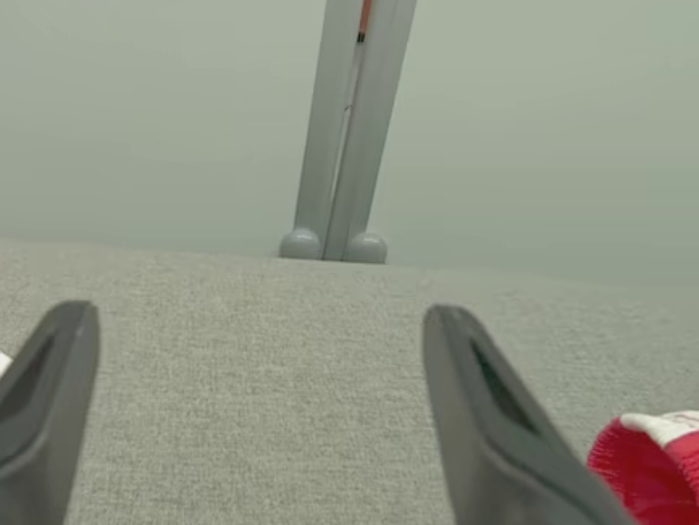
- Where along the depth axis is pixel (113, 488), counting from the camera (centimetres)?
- approximately 25.0 cm
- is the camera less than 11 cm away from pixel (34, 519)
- yes
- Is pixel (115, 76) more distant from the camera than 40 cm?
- yes
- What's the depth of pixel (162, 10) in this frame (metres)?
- approximately 0.641 m
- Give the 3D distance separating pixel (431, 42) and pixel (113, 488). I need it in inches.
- approximately 21.5 in
